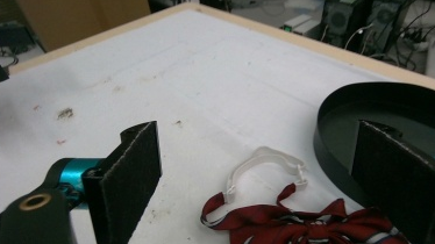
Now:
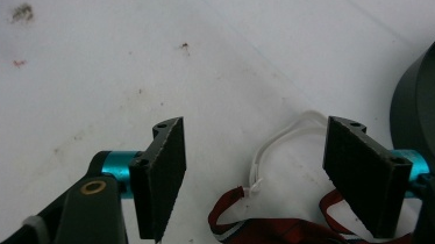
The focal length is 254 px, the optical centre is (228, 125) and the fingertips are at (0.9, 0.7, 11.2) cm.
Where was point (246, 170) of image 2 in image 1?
[224, 185]
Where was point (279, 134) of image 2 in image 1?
[244, 161]
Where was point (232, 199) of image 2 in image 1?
[215, 202]
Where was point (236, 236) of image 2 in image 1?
[222, 223]
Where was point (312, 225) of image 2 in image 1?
[270, 207]
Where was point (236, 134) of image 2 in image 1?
[216, 168]
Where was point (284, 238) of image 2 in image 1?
[253, 220]
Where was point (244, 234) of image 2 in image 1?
[227, 221]
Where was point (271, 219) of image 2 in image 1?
[243, 206]
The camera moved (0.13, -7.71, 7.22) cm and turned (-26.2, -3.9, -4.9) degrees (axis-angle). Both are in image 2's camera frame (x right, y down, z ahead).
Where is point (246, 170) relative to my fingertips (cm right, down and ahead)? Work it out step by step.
Same point in image 1: (224, 185)
Lens distortion: small
With the camera's turn undone = (224, 185) rotated by (26.2, 3.9, 4.9) degrees = (242, 67)
Disparity in y = 67 - 170 = -103 px
Pixels from centre = 67 - 125 = -58 px
Depth = (focal length * move down - pixels from centre * move ahead) / disparity = (254 * (-7.71) - (-58) * 7.22) / (-103) = (-1958.34 - (-418.76)) / (-103) = -1539.58 / (-103) = 14.9 cm
Right of the camera = (x - centre x) * depth / focal length = (246 - 228) * 14.9 / 254 = 1.1 cm
Down from the camera = (y - centre y) * depth / focal length = (170 - 125) * 14.9 / 254 = 2.6 cm
From the fingertips = (right, down, depth) - fingertips = (1.1, 2.6, 14.9) - (0.9, 0.7, 11.2) = (0.2, 1.9, 3.7) cm
If I closed now, would that point be between the fingertips? no
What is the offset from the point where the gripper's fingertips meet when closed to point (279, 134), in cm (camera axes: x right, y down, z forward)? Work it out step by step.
Same point in image 1: (244, 161)
Lens distortion: small
With the camera's turn undone = (244, 161) rotated by (26.2, 3.9, 4.9) degrees = (265, 44)
Disparity in y = 44 - 134 = -90 px
Pixels from centre = 44 - 125 = -81 px
Depth = (focal length * move down - pixels from centre * move ahead) / disparity = (254 * (-7.71) - (-81) * 7.22) / (-90) = (-1958.34 - (-584.82)) / (-90) = -1373.52 / (-90) = 15.3 cm
Right of the camera = (x - centre x) * depth / focal length = (279 - 228) * 15.3 / 254 = 3.1 cm
Down from the camera = (y - centre y) * depth / focal length = (134 - 125) * 15.3 / 254 = 0.5 cm
From the fingertips = (right, down, depth) - fingertips = (3.1, 0.5, 15.3) - (0.9, 0.7, 11.2) = (2.2, -0.2, 4.1) cm
If I closed now, would that point be between the fingertips? no
